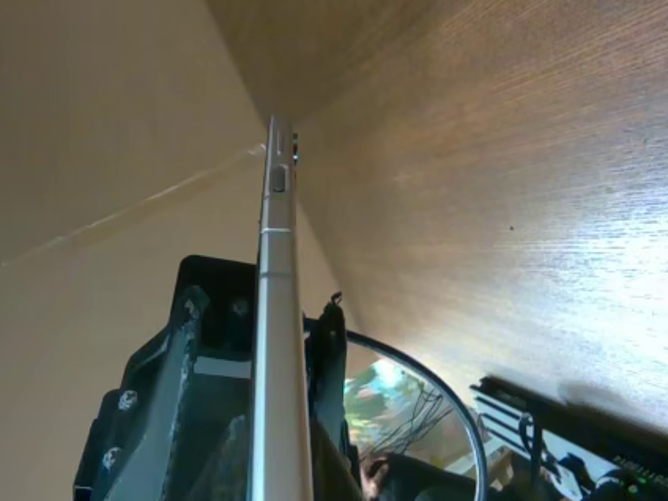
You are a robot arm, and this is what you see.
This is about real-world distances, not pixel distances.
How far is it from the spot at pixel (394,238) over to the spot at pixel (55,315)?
Approximately 20.6in.

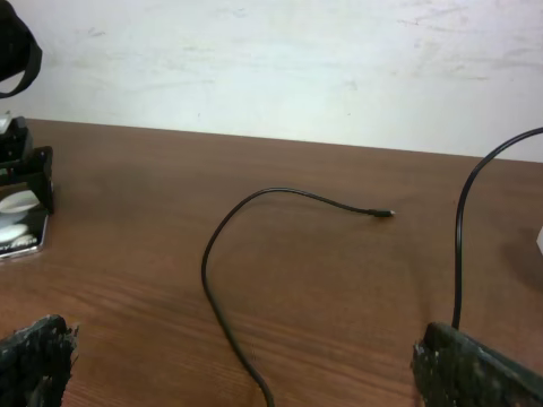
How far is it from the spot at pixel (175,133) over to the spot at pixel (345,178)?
Approximately 13.3in.

